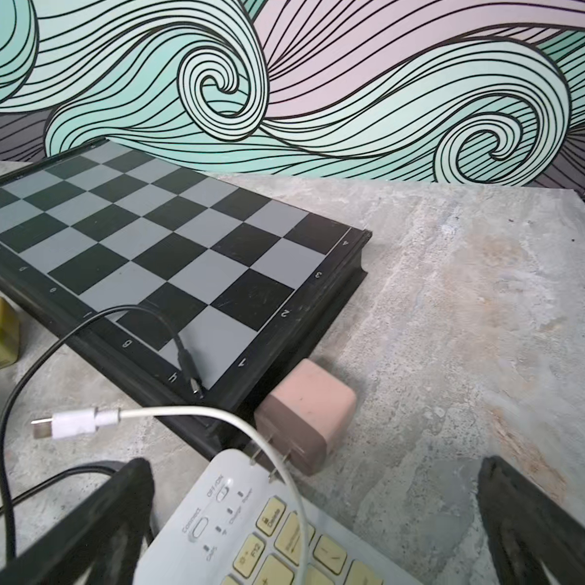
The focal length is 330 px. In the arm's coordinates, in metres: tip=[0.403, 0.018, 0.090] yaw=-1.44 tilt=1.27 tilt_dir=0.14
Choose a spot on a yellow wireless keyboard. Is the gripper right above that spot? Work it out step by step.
Yellow wireless keyboard: pixel (216, 505)
Where the gripper would land: (312, 544)
Offset right in the picture ≈ -0.048 m
Offset up in the picture ≈ 0.014 m
Picture right, in the arm's axes = (cos(yaw), sin(yaw)) = (cos(-1.44), sin(-1.44)) = (0.130, -0.991)
Picture up, in the arm's axes = (-sin(yaw), cos(yaw)) = (0.991, 0.130)
Move = offset right · picture right + offset up · picture up = -0.048 · (0.130, -0.991) + 0.014 · (0.991, 0.130) = (0.008, 0.049) m
Target = tip + move = (0.403, 0.018) + (0.008, 0.049) = (0.411, 0.067) m
Length of the move = √(0.008² + 0.049²) = 0.050 m
Lined up (within 0.02 m)? 0.050 ≥ 0.02, so no
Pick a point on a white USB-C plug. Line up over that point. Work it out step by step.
White USB-C plug: pixel (64, 424)
Where the gripper would land: (312, 544)
Offset right in the picture ≈ -0.102 m
Offset up in the picture ≈ 0.028 m
Picture right, in the arm's axes = (cos(yaw), sin(yaw)) = (cos(-1.44), sin(-1.44)) = (0.130, -0.991)
Picture up, in the arm's axes = (-sin(yaw), cos(yaw)) = (0.991, 0.130)
Move = offset right · picture right + offset up · picture up = -0.102 · (0.130, -0.991) + 0.028 · (0.991, 0.130) = (0.014, 0.105) m
Target = tip + move = (0.403, 0.018) + (0.014, 0.105) = (0.417, 0.123) m
Length of the move = √(0.014² + 0.105²) = 0.106 m
Lined up before moving (within 0.02 m)? 0.106 ≥ 0.02, so no
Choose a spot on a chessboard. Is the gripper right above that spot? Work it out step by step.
Chessboard: pixel (145, 240)
Where the gripper would land: (312, 544)
Offset right in the picture ≈ -0.129 m
Offset up in the picture ≈ 0.172 m
Picture right, in the arm's axes = (cos(yaw), sin(yaw)) = (cos(-1.44), sin(-1.44)) = (0.130, -0.991)
Picture up, in the arm's axes = (-sin(yaw), cos(yaw)) = (0.991, 0.130)
Move = offset right · picture right + offset up · picture up = -0.129 · (0.130, -0.991) + 0.172 · (0.991, 0.130) = (0.154, 0.150) m
Target = tip + move = (0.403, 0.018) + (0.154, 0.150) = (0.557, 0.168) m
Length of the move = √(0.154² + 0.150²) = 0.215 m
Lined up (within 0.02 m)? 0.215 ≥ 0.02, so no
